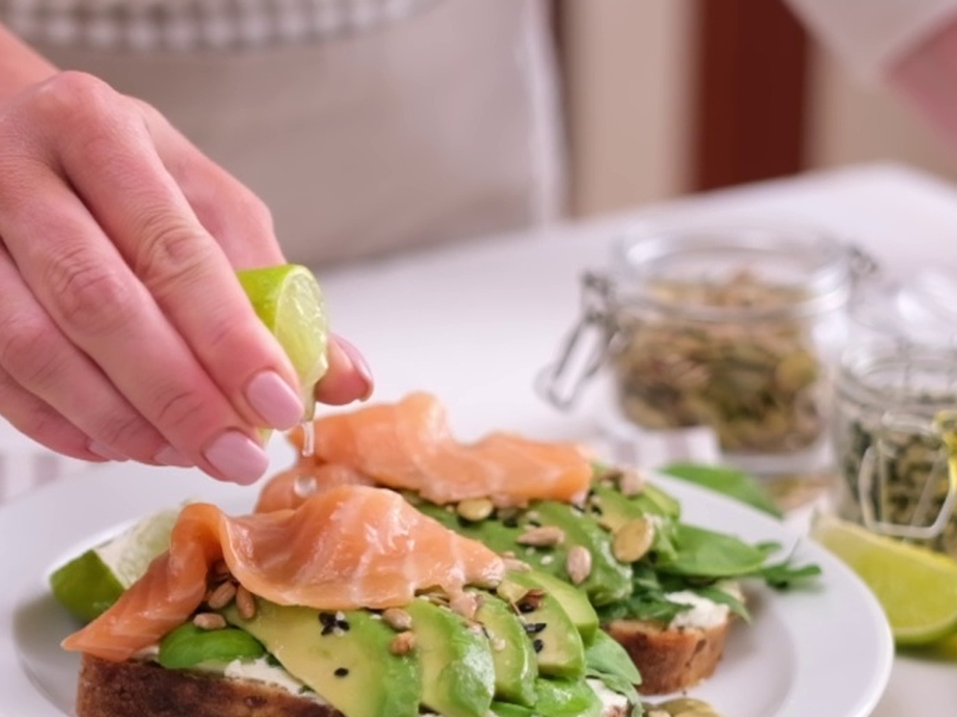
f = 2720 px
the sandwich on plate at x=358, y=653 z-depth (inches) ... 25
the smoked salmon slice at x=292, y=566 depth value (inches) ... 26
